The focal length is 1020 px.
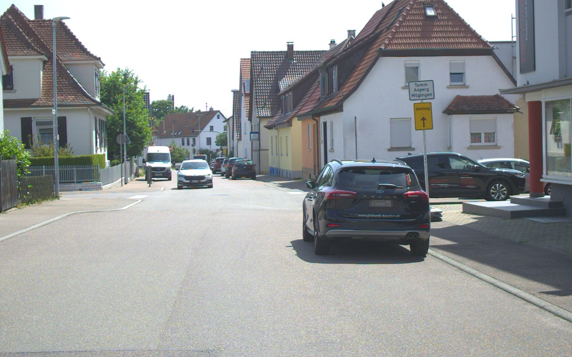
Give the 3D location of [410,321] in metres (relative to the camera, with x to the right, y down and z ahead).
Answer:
(1.19, 1.36, 9.79)

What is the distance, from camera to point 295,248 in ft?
57.8

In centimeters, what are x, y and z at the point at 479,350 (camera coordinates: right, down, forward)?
(157, 139, 832)

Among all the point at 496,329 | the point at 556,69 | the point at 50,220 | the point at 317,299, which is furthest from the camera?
the point at 50,220

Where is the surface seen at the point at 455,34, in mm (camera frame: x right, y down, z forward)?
(7816, -6571, 47107)

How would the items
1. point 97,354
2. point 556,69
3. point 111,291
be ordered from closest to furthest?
1. point 97,354
2. point 111,291
3. point 556,69

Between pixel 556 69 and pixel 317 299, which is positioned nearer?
pixel 317 299

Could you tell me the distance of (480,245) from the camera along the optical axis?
1727 centimetres

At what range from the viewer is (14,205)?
27.2 meters

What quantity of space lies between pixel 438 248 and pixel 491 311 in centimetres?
692

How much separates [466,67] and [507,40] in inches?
215

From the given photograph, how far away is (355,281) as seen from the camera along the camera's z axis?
42.5 feet

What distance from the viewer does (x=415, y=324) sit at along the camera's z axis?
9513 millimetres

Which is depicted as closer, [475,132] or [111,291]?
[111,291]

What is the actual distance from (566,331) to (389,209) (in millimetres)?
6315

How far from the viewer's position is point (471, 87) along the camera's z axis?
155ft

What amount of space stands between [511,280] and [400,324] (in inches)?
146

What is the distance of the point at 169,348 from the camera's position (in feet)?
27.2

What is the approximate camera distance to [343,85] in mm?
53051

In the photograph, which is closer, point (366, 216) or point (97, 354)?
point (97, 354)

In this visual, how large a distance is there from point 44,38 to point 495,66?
25.0 m

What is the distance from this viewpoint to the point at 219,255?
16.3 m

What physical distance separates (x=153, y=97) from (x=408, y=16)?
32516mm
